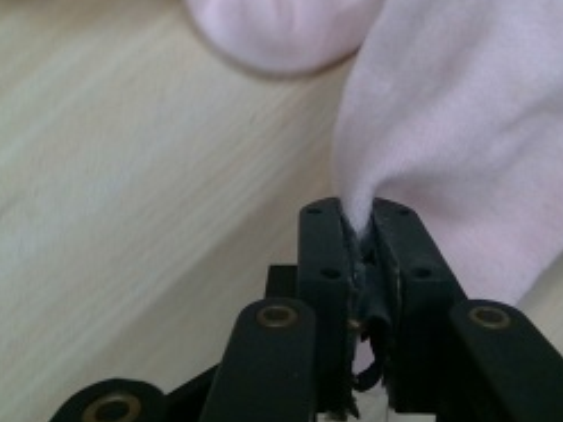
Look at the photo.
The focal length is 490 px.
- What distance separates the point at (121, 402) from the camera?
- Looks like 0.062 meters.
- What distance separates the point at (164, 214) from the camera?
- Looks like 0.137 meters.
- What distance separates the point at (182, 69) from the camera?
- Looks like 0.148 meters.
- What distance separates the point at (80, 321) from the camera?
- Looks like 0.129 meters.
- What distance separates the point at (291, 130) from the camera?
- Looks like 0.145 meters.
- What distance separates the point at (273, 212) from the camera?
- Looks like 0.139 meters.
